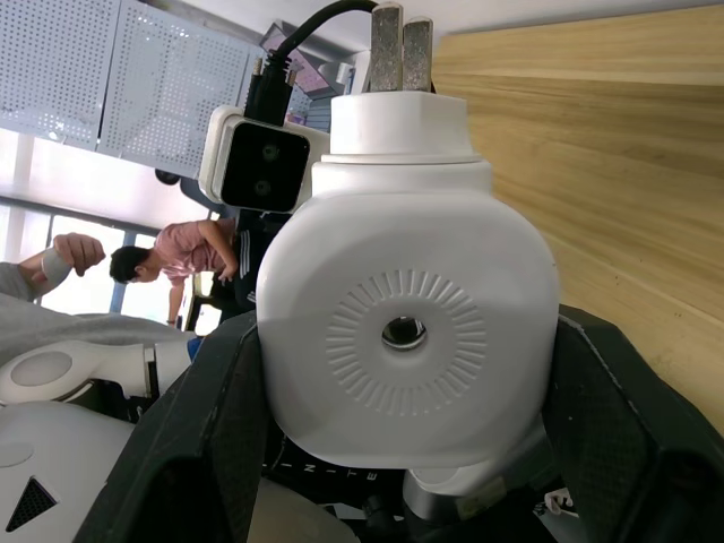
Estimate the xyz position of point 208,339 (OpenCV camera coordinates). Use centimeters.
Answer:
(-2.8, 1.2, 8.0)

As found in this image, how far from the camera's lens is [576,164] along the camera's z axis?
386 mm

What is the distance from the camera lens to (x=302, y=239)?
3.06 inches

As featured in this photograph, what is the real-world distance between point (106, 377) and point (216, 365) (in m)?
0.34

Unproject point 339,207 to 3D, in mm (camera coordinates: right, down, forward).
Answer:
(-4, -11, 78)

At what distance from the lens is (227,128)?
0.19 meters

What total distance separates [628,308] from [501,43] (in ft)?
1.19

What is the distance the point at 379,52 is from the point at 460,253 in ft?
0.14

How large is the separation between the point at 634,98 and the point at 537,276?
356 millimetres

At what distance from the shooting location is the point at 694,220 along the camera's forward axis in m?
0.29

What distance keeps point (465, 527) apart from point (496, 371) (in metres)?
0.43

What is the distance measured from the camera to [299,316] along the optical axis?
80 mm

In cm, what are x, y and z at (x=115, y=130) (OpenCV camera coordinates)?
(-74.4, -43.2, 131.4)

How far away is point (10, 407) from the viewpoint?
297mm

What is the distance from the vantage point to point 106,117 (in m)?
1.29

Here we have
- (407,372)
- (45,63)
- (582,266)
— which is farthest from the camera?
(45,63)

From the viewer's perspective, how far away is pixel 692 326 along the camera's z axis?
0.28 meters

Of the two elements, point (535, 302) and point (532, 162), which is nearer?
point (535, 302)

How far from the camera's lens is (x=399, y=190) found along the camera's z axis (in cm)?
7.9

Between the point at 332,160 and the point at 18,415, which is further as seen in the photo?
the point at 18,415

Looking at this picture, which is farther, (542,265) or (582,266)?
(582,266)

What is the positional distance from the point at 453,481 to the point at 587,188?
30.6 cm

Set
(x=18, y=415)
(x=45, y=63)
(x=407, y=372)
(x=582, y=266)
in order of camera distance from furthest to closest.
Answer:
(x=45, y=63)
(x=582, y=266)
(x=18, y=415)
(x=407, y=372)
